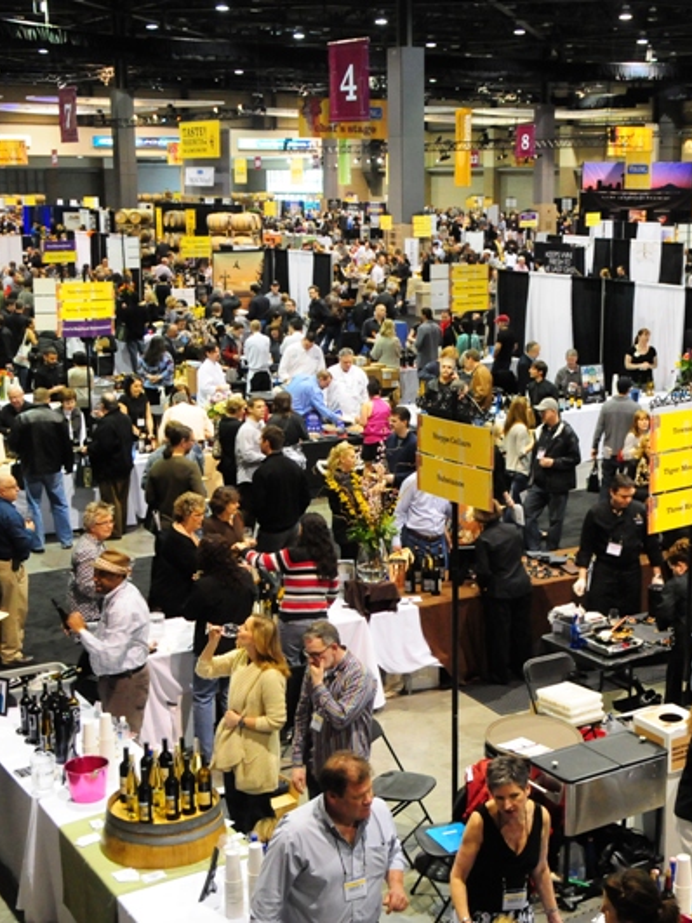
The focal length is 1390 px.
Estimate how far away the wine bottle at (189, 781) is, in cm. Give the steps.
Edges: (187, 747), (188, 815)
Real size: about 35.0 cm
Size in pixels = sqrt((188 - 187)^2 + (815 - 747)^2) = 68 px
Depth = focal length * real size / size in pixels = 1390 * 35.0 / 68 = 715.4 cm
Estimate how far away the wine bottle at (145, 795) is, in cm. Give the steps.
Edges: (145, 768), (145, 822)
Real size: about 27.5 cm
Size in pixels = 822 - 768 = 54 px
Depth = focal length * real size / size in pixels = 1390 * 27.5 / 54 = 707.9 cm
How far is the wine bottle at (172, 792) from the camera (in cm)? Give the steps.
Edges: (170, 766), (174, 820)
Real size: about 28.3 cm
Size in pixels = sqrt((174 - 170)^2 + (820 - 766)^2) = 54 px
Depth = focal length * real size / size in pixels = 1390 * 28.3 / 54 = 728.5 cm
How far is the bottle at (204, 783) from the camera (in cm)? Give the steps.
Edges: (201, 755), (203, 810)
Real size: about 28.9 cm
Size in pixels = sqrt((203 - 201)^2 + (810 - 755)^2) = 55 px
Depth = focal length * real size / size in pixels = 1390 * 28.9 / 55 = 730.4 cm
